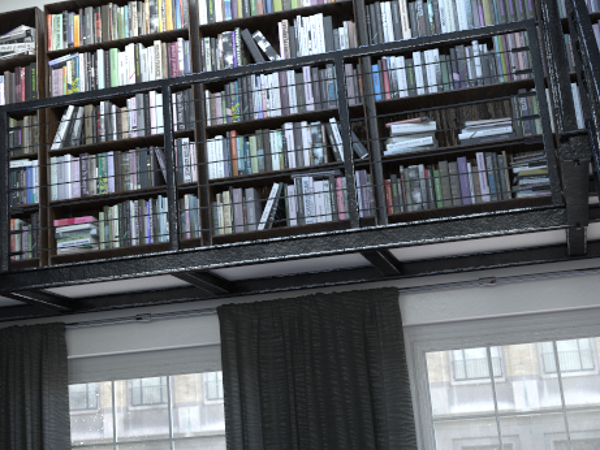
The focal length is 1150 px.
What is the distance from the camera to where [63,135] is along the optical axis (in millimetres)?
6204

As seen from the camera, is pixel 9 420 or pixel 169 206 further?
pixel 9 420

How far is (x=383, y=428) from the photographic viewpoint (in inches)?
226

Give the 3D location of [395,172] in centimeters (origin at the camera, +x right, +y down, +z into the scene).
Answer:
(49, -28, 601)

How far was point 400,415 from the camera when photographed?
18.7ft

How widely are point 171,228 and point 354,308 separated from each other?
1.11 meters

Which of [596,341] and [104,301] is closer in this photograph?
[596,341]

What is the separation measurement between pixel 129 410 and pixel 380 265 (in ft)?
5.55

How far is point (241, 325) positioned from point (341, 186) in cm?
88

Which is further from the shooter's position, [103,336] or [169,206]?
[103,336]

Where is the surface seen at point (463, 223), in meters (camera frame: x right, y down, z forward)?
(0.69, -0.01, 4.96)

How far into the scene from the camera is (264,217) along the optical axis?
5.87m

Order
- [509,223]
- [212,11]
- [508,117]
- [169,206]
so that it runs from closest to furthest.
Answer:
[509,223]
[169,206]
[508,117]
[212,11]

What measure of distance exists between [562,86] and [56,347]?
338 cm

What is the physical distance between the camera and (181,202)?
5.98 m

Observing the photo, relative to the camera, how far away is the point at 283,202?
5.94m

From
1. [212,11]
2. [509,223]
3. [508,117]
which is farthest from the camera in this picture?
[212,11]

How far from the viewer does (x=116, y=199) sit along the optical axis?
617cm

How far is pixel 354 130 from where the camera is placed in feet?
20.0

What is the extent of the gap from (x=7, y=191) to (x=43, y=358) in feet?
3.71

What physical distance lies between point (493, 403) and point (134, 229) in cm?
200

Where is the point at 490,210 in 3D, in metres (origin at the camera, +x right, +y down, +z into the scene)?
(0.93, -0.08, 5.75)

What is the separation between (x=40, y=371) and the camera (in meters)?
6.17
